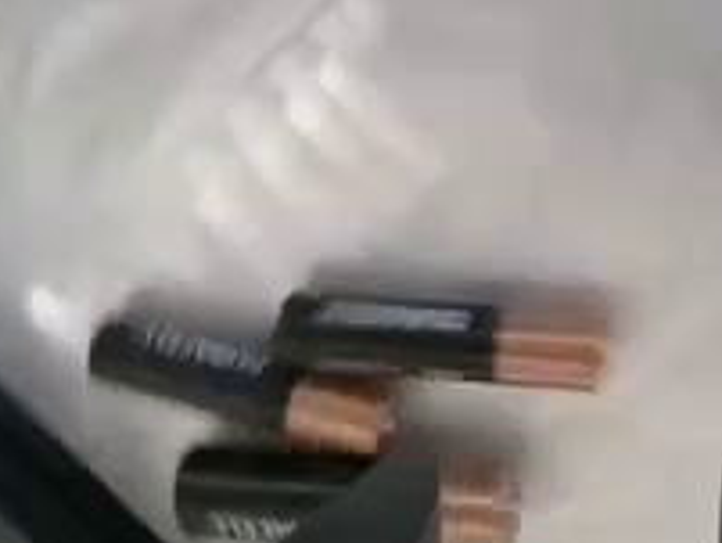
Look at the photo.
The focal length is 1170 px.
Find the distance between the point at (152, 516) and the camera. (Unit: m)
0.188 meters
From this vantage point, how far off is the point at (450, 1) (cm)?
13.8 centimeters
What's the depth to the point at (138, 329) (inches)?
6.8 inches
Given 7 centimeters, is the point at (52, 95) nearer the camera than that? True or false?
false
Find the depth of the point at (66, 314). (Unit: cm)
17.6 centimeters
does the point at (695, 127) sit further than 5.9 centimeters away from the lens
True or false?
true
